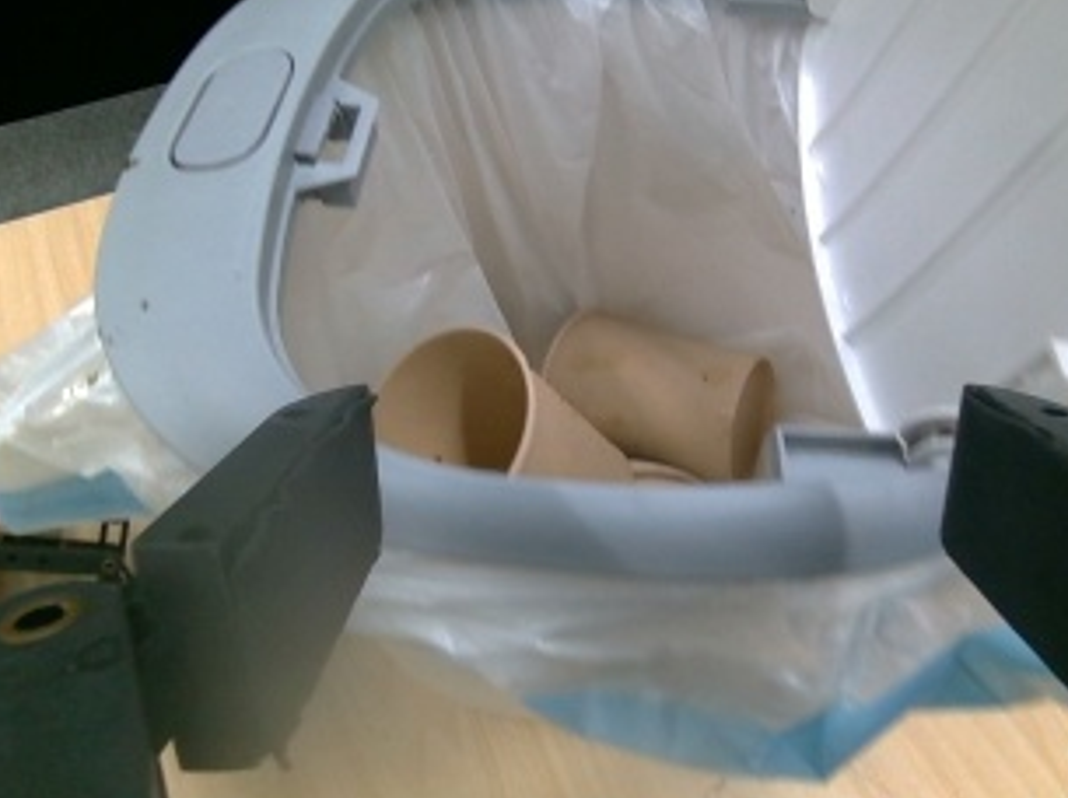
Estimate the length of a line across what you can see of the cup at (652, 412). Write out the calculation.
Real span ≈ 5.2 cm
Edges: (640, 456), (674, 335)
Span in the image = √((674 − 640)² + (456 − 335)²) = 126 px
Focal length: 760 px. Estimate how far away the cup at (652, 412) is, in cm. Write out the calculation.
Distance = focal length × real span ÷ span in the image = 760 × 5.2 ÷ 126 = 31.4 cm
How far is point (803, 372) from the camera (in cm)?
29.4
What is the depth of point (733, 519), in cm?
12.0
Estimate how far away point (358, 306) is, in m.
0.261
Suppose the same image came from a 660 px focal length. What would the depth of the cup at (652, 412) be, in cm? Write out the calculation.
Distance = focal length × real span ÷ span in the image = 660 × 5.2 ÷ 126 = 27.2 cm
